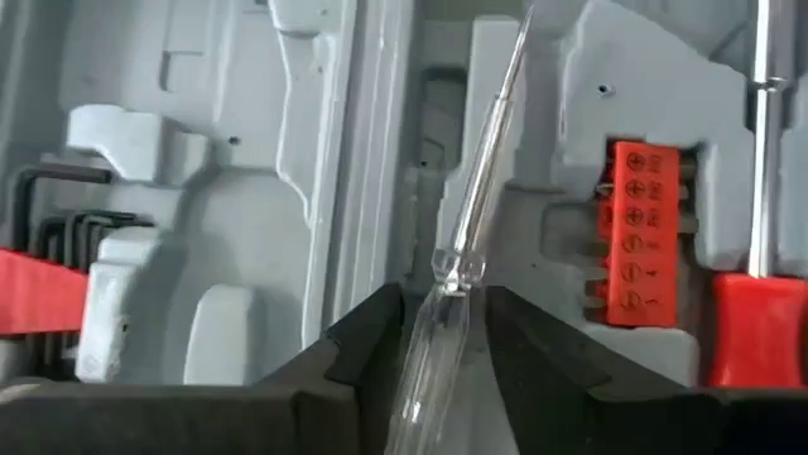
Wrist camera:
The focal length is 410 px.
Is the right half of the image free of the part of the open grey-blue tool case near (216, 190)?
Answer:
yes
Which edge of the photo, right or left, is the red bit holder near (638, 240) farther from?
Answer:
left
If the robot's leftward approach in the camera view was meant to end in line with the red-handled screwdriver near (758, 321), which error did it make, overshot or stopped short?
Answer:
overshot
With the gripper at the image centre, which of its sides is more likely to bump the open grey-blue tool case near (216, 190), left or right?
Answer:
left
